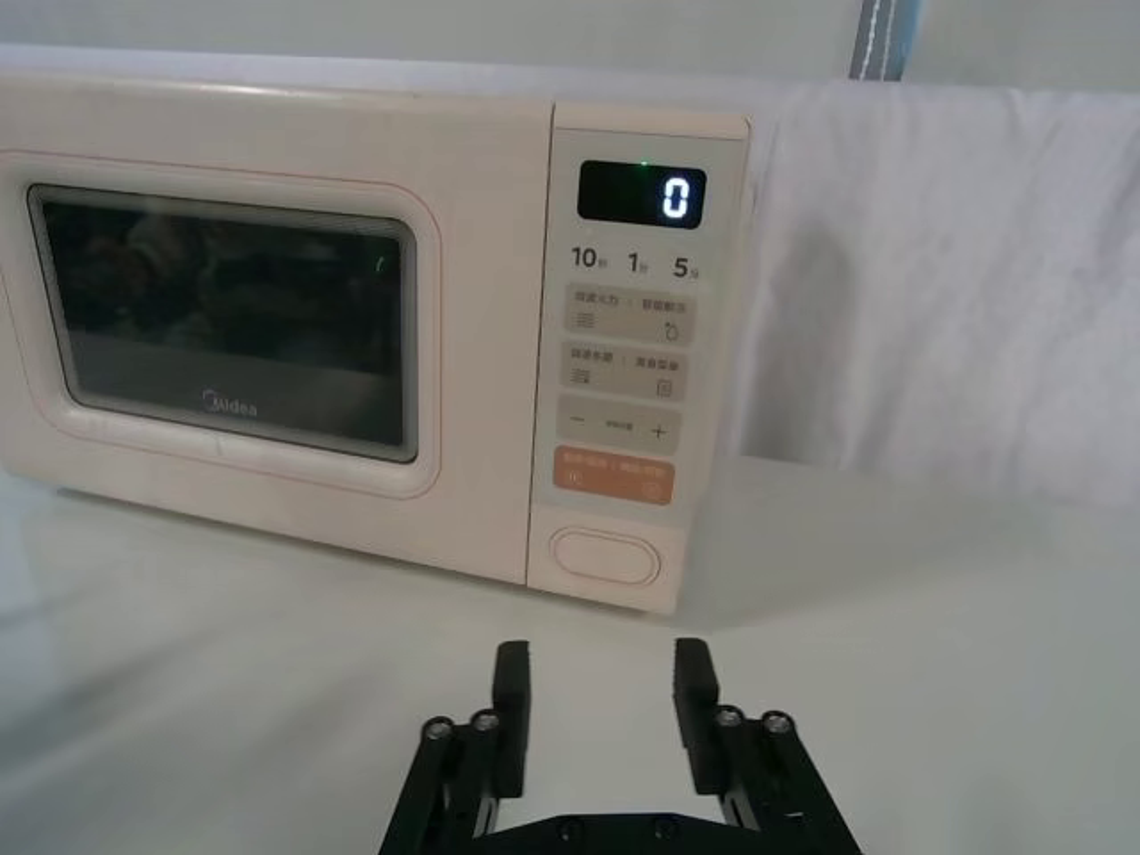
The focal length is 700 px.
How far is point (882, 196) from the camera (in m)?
0.58
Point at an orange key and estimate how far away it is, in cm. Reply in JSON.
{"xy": [613, 476], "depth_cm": 34.1}
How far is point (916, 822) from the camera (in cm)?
27.7
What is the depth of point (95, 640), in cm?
33.4
